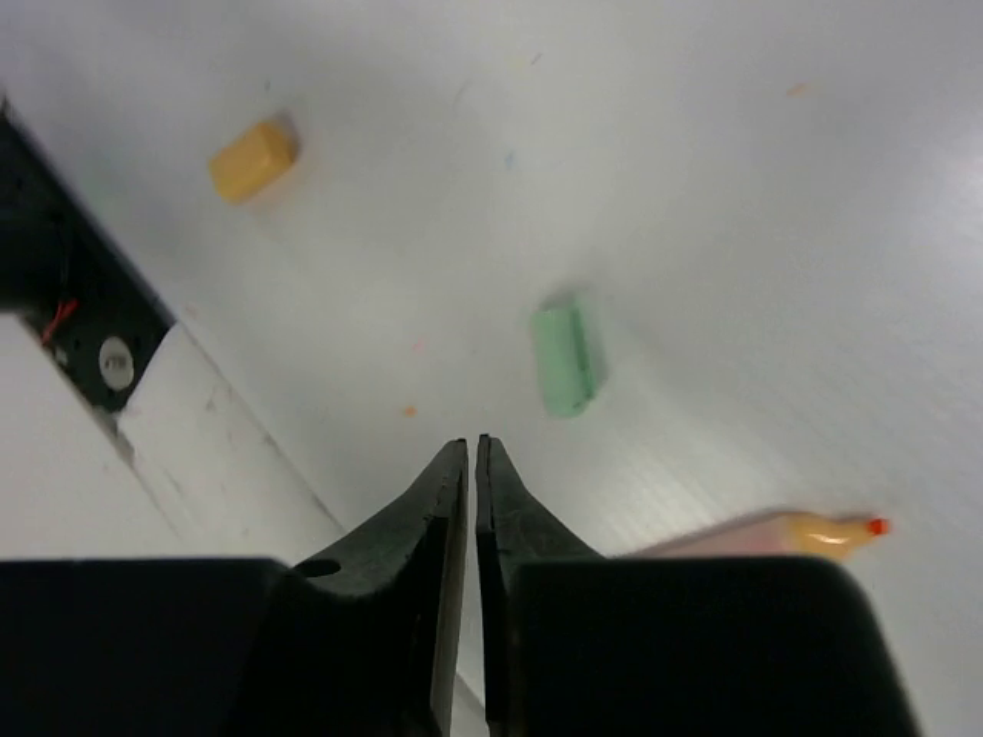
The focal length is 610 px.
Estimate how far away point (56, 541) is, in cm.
41.2
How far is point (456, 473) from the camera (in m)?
0.116
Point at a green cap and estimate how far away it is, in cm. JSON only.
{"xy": [564, 358], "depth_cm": 21.8}
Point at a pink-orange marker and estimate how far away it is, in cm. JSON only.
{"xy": [768, 535], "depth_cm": 20.2}
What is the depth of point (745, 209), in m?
0.202
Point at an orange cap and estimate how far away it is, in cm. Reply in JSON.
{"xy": [254, 161], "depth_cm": 28.0}
